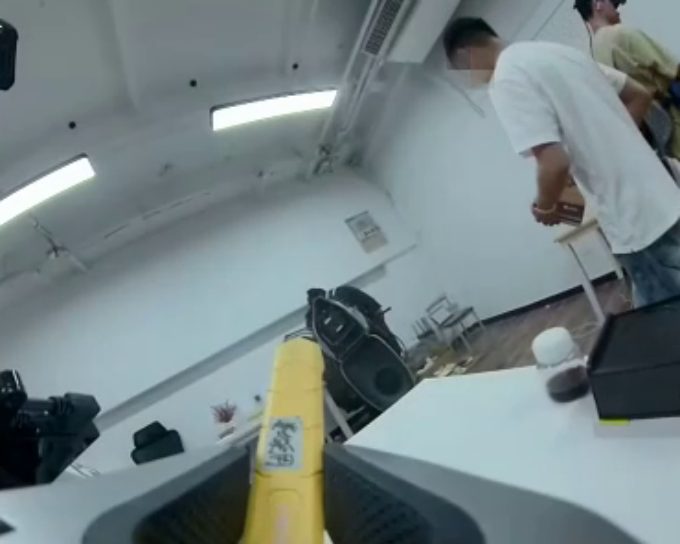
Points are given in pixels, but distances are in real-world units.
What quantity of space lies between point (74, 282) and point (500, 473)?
361.2 cm

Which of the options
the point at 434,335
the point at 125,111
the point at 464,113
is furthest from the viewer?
the point at 434,335

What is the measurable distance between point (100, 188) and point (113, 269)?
0.91 metres

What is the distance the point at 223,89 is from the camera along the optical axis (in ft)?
7.30

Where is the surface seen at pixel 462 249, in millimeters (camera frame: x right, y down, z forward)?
(1510, -301, 3433)

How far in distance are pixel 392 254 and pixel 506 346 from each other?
1786mm

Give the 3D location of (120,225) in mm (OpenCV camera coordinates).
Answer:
(-2230, -566, 2317)

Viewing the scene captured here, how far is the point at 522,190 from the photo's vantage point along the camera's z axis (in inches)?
103.53

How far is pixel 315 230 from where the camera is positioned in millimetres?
3485

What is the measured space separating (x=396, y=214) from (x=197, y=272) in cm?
280.3

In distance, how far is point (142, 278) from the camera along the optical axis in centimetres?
248.9

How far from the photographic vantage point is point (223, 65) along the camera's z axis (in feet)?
6.65

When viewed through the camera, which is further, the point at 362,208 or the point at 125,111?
the point at 362,208

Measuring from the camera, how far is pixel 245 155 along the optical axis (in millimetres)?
3033

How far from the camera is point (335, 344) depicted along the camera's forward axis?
4.288 ft

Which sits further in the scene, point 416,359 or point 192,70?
point 416,359

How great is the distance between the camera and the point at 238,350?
2.63 metres

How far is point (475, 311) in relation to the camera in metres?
3.55

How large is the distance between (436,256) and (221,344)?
2.94 meters

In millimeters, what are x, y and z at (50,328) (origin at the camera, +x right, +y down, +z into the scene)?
(-3007, 496, 1892)

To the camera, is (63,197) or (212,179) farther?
(212,179)

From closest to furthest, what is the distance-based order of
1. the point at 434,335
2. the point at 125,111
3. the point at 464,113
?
1. the point at 125,111
2. the point at 464,113
3. the point at 434,335

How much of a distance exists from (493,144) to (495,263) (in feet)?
4.22
